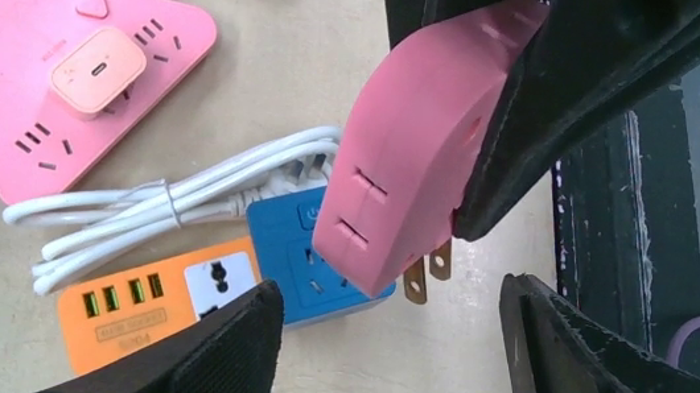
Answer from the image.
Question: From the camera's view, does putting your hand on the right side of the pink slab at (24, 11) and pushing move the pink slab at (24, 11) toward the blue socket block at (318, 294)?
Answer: no

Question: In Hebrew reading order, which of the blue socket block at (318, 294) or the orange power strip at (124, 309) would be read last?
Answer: the orange power strip

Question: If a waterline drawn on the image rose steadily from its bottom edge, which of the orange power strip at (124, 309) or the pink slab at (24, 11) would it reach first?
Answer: the orange power strip

